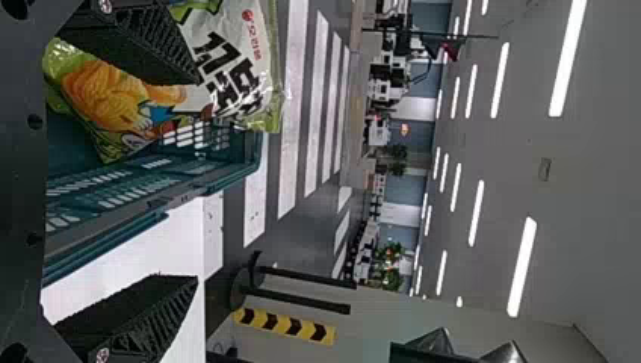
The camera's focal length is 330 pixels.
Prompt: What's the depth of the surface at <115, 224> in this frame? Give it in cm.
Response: 22.8cm

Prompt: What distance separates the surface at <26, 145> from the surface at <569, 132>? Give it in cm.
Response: 403.5cm

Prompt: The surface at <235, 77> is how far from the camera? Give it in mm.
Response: 318mm

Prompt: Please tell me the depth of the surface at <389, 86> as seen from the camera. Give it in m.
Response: 8.903m

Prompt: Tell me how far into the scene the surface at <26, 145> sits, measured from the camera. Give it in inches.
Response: 4.8in

